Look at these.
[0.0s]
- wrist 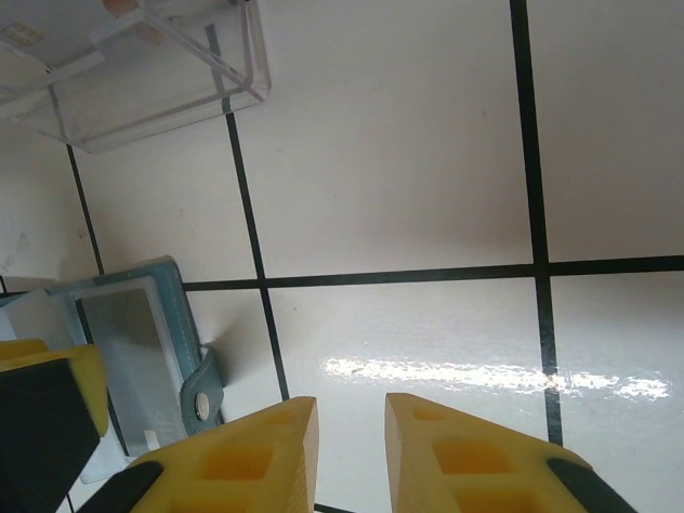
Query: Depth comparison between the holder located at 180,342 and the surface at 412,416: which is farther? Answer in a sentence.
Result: Of the pair the holder located at 180,342 and the surface at 412,416, the one farther out is the holder located at 180,342.
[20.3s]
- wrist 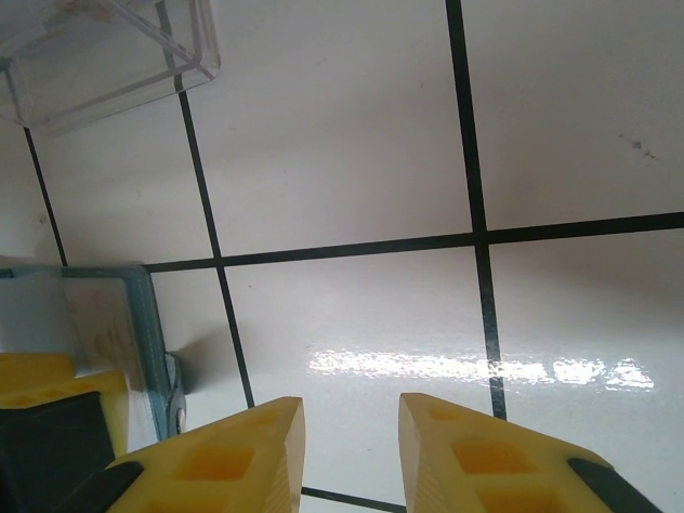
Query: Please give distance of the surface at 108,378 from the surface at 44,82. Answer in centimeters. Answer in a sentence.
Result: Measured point to point, the surface at 108,378 and the surface at 44,82 are 13.1 centimeters apart.
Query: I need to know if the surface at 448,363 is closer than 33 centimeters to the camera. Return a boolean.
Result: True
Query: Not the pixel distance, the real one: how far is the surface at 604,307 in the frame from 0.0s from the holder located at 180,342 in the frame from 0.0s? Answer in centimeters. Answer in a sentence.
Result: Going straight from the surface at 604,307 in the frame from 0.0s to the holder located at 180,342 in the frame from 0.0s covers 16.1 centimeters.
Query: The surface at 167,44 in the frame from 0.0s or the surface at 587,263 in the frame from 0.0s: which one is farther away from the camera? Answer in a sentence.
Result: Depth comparison of the surface at 167,44 in the frame from 0.0s and the surface at 587,263 in the frame from 0.0s: the farther is the surface at 167,44 in the frame from 0.0s.
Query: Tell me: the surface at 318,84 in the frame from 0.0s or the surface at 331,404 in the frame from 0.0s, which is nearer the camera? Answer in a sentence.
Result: Of the surface at 318,84 in the frame from 0.0s and the surface at 331,404 in the frame from 0.0s, the camera is closer to the surface at 318,84 in the frame from 0.0s.
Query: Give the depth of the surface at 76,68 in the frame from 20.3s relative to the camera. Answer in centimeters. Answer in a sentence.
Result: In camera coordinates, the surface at 76,68 in the frame from 20.3s has a depth of 17.5 centimeters.
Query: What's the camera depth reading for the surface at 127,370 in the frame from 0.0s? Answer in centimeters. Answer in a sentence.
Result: The surface at 127,370 in the frame from 0.0s is at a depth of 20.4 centimeters.
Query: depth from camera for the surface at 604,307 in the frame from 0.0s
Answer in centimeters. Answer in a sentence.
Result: The camera sees the surface at 604,307 in the frame from 0.0s at a depth of 11.6 centimeters.
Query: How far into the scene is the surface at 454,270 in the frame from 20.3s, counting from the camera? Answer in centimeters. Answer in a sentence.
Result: The surface at 454,270 in the frame from 20.3s lies at roughly 13.0 centimeters from the camera.
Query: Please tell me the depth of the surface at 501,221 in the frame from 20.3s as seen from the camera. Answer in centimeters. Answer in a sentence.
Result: The scene depth at the surface at 501,221 in the frame from 20.3s is 12.1 centimeters.
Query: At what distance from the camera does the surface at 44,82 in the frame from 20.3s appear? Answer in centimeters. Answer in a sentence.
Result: From where the picture was taken, the surface at 44,82 in the frame from 20.3s is about 18.5 centimeters away.
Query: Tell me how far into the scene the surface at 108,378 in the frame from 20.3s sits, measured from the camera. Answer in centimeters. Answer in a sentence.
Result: Looking through the camera, the surface at 108,378 in the frame from 20.3s is about 17.7 centimeters away.
